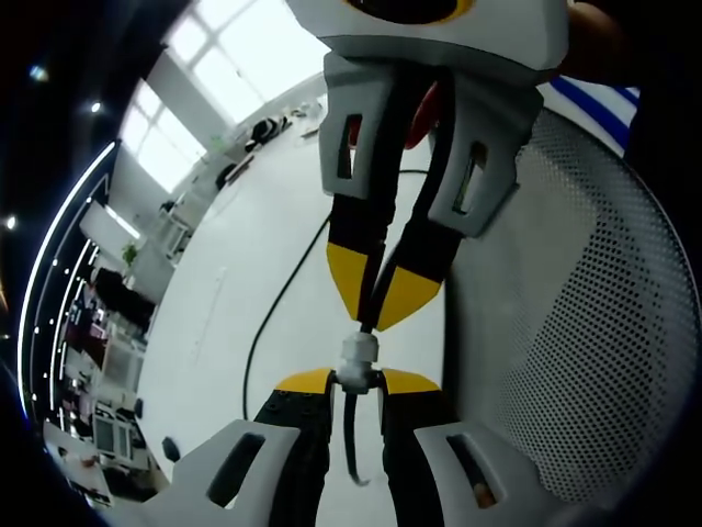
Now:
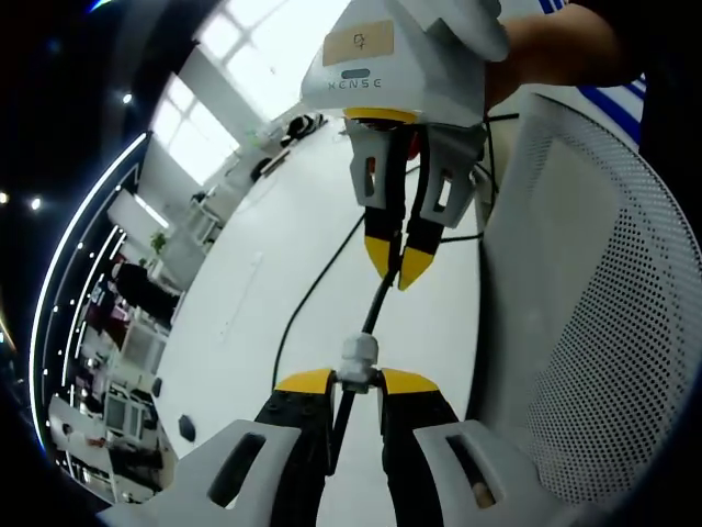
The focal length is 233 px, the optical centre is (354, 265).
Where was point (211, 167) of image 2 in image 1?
[179, 174]
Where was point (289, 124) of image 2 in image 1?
[253, 128]
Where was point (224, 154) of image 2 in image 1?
[191, 160]
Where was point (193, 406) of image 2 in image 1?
[174, 427]
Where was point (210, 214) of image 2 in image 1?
[179, 223]
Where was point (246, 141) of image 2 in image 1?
[212, 146]
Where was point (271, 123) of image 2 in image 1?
[237, 127]
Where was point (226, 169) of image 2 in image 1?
[193, 176]
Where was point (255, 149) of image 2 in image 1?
[220, 155]
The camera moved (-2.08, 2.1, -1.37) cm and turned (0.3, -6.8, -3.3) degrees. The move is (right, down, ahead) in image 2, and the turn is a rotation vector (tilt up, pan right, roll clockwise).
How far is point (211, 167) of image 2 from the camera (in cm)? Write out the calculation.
In image 1: (179, 174)
Lens distortion: too large to triangulate
Depth by eye ≈ 295.9 cm
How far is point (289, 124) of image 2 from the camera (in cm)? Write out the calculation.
In image 1: (253, 128)
Lens distortion: too large to triangulate
Depth by eye ≈ 127.6 cm
